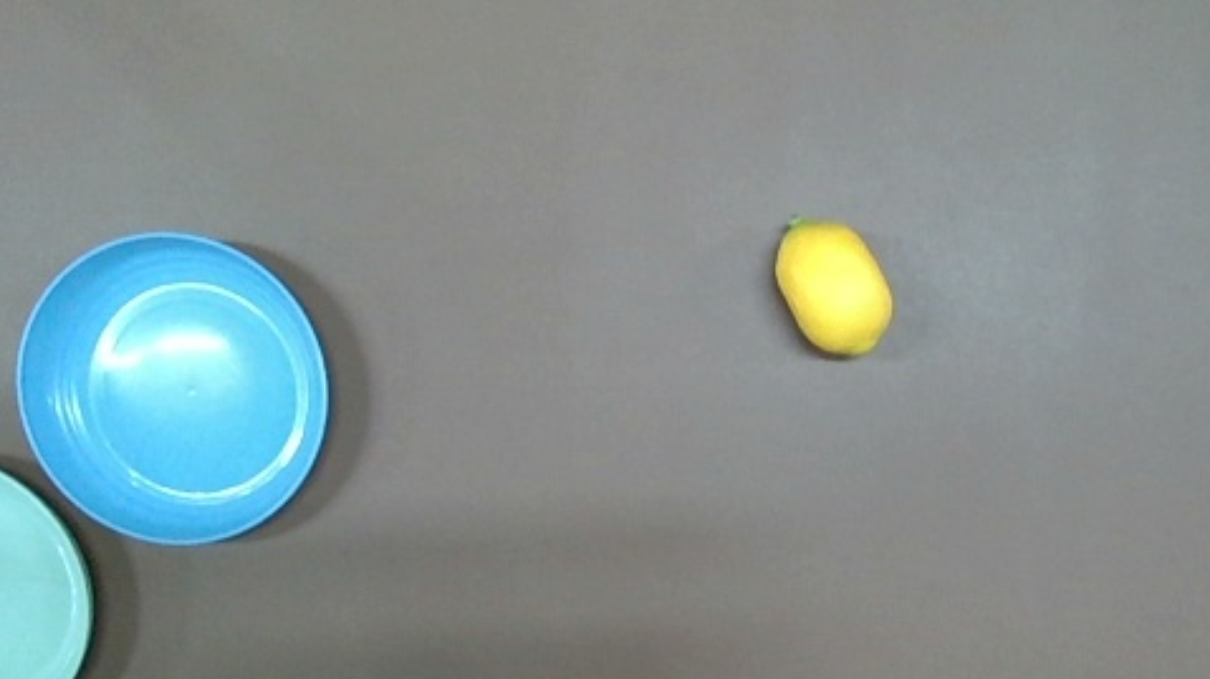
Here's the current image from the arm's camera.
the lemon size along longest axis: 9.0 centimeters
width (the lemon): 5.7 centimeters
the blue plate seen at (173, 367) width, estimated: 19.4 centimeters
